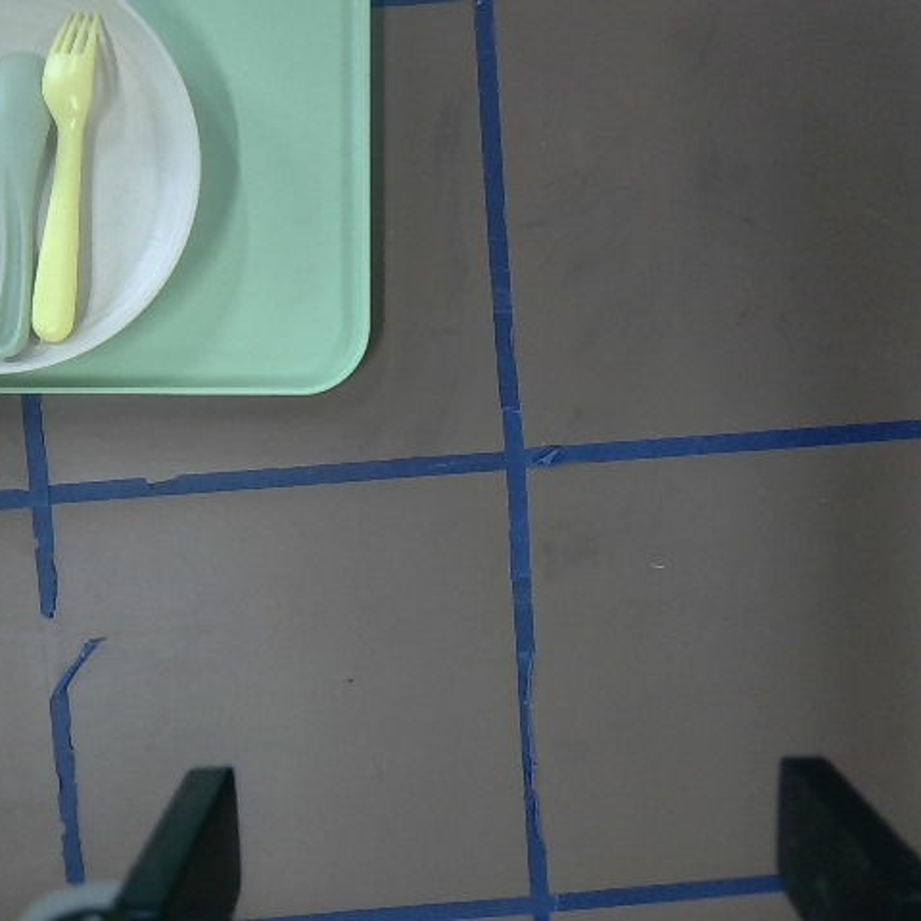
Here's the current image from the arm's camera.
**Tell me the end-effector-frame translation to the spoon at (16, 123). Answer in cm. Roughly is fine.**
Left 22 cm, up 20 cm, forward 30 cm

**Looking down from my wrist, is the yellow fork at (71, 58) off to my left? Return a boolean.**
True

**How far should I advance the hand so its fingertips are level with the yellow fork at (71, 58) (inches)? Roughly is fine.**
11 in

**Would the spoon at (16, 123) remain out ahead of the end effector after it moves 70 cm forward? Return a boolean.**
False

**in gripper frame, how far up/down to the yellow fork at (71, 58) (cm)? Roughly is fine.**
Up 22 cm

